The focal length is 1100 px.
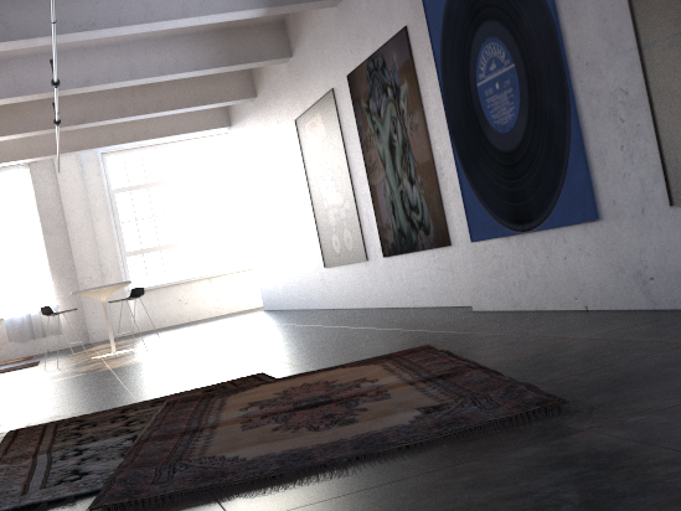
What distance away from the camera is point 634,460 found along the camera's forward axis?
284 cm

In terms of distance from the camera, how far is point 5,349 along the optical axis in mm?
21922

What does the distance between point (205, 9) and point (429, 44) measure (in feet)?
11.1

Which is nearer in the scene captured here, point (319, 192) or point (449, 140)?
point (449, 140)

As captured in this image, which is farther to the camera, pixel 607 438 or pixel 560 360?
pixel 560 360

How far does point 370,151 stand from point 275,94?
14.6 feet

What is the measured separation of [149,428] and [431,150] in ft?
17.6

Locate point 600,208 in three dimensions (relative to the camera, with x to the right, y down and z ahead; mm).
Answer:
(1645, -294, 6861)

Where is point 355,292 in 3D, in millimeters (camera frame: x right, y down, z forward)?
(195, 466, 14038)

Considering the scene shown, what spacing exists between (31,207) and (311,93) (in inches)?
390

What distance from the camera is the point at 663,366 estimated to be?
4.28 metres

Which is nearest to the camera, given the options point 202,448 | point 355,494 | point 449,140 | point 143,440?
point 355,494

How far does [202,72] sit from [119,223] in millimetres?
8723

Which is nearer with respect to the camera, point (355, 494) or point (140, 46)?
point (355, 494)

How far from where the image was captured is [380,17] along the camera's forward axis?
433 inches

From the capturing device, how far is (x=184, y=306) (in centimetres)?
2295

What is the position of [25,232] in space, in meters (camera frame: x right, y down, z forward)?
(-6.24, -0.46, 22.13)

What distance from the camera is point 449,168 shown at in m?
9.30

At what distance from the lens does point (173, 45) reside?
14.5 m

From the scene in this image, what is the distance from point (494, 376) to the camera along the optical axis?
4779 millimetres

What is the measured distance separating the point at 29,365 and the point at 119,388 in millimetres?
8955

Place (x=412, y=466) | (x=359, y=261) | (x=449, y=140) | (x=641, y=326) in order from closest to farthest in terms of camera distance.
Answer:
(x=412, y=466) → (x=641, y=326) → (x=449, y=140) → (x=359, y=261)

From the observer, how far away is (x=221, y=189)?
2339 centimetres
